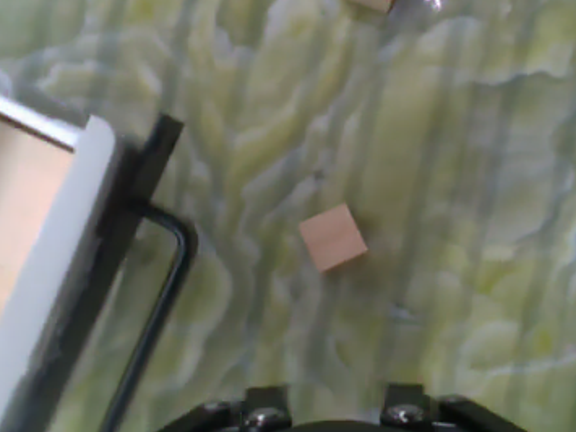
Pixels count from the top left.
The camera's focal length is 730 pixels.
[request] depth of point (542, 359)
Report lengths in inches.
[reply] 16.6 in
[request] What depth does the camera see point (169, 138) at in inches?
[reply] 10.7 in
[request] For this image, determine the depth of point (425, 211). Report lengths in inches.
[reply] 16.8 in
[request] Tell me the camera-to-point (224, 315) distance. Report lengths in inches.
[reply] 16.9 in
